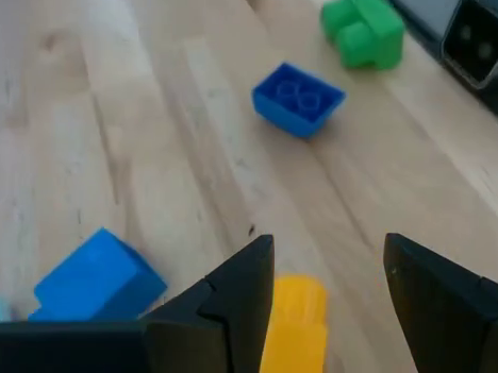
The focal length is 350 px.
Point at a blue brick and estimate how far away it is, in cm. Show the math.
Position in the image: (299, 97)
Edge pixels: (281, 129), (308, 74)
Size in the image = sqrt((308 - 281)^2 + (129 - 74)^2) = 61 px
Physical size: about 3.7 cm
Depth = focal length * physical size / size in the image = 350 * 3.7 / 61 = 21.2 cm
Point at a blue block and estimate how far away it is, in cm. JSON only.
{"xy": [98, 276], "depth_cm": 14.8}
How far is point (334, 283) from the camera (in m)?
0.169
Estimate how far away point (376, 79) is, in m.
0.236
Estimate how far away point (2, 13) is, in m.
0.312
